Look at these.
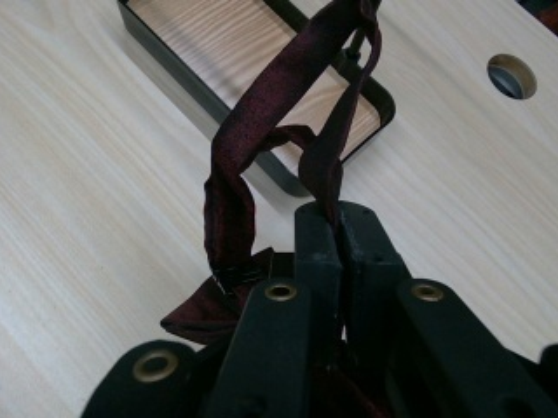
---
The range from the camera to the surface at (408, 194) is 27.3 cm.
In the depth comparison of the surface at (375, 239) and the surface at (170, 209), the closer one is the surface at (375, 239).
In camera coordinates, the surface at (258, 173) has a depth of 26.2 cm.
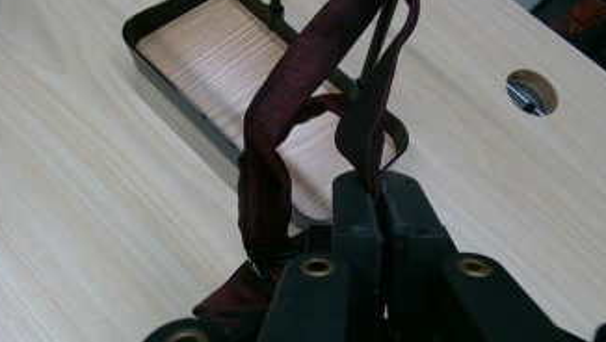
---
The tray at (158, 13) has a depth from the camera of 30.7 cm.
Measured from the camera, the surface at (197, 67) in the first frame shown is 27.4 cm away.
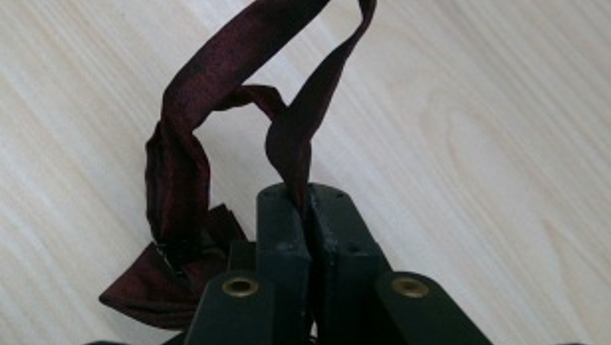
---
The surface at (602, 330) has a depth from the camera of 21.6 cm.
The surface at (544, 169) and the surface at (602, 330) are 8.0 cm apart.
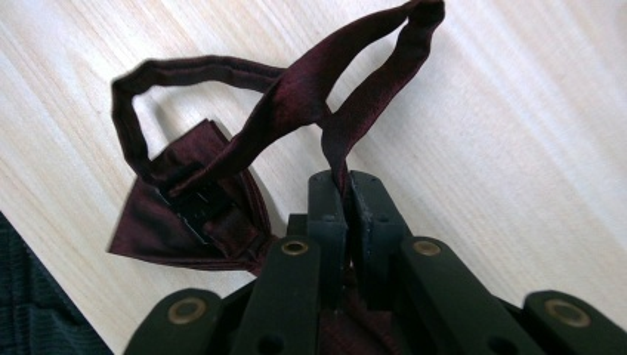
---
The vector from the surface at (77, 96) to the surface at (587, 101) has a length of 20.5 cm.
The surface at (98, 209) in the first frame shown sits 24.0 cm from the camera.
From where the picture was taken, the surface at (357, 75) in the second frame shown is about 32.6 cm away.
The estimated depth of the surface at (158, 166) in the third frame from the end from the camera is 28.1 cm.
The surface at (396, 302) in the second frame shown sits 7.7 cm from the camera.
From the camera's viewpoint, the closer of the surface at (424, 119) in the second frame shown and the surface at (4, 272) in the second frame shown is the surface at (4, 272) in the second frame shown.
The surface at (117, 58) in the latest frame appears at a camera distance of 13.1 cm.
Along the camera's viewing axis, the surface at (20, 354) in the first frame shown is 20.8 cm out.
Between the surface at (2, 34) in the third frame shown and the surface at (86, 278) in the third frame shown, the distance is 10.8 cm.
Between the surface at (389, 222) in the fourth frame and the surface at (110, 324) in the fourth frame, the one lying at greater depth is the surface at (110, 324) in the fourth frame.
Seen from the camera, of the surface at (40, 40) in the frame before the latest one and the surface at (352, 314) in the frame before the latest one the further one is the surface at (40, 40) in the frame before the latest one.
